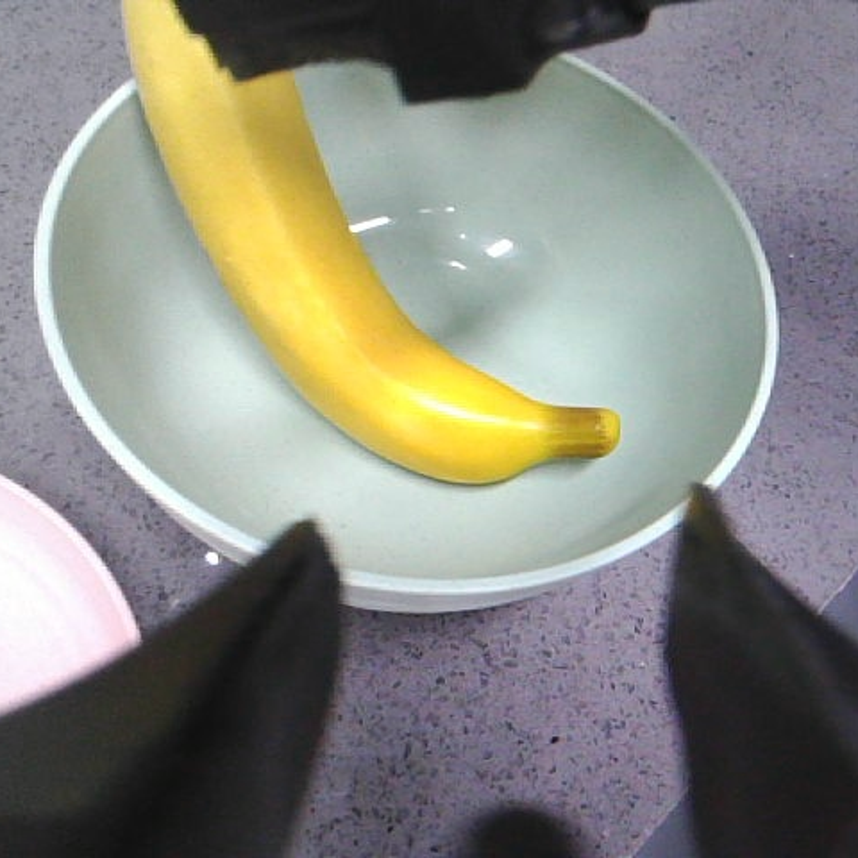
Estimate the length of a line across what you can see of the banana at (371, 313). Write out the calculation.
Actual size ≈ 15.8 cm
Endpoints: (130, 61), (522, 470)
Size in pixels = √((522 - 130)² + (470 - 61)²) = 567 px
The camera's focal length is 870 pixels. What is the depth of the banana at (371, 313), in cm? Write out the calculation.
Distance = focal length × actual size / size in pixels = 870 × 15.8 / 567 = 24.2 cm
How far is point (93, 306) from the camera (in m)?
0.226
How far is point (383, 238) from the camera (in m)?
0.329
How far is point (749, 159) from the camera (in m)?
0.431
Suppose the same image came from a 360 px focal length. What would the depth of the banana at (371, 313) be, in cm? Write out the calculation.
Distance = focal length × actual size / size in pixels = 360 × 15.8 / 567 = 10.0 cm
